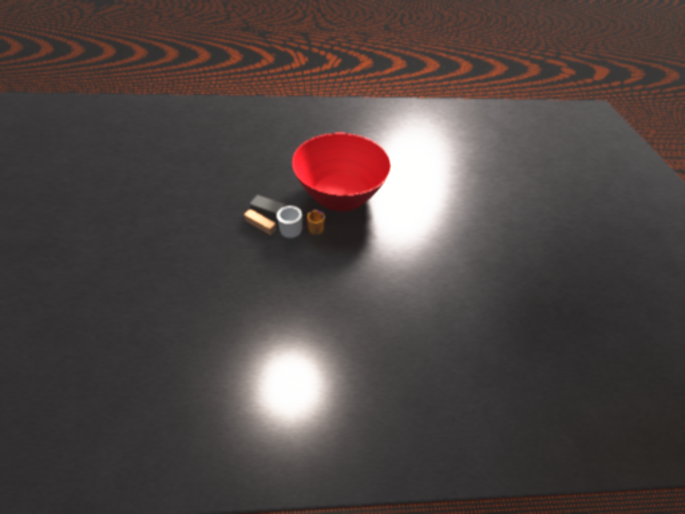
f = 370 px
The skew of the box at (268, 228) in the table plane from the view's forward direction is 59 degrees.
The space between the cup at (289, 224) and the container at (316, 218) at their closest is 1 cm.
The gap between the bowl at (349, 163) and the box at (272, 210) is 5 cm.
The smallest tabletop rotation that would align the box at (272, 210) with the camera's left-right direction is 23 degrees.
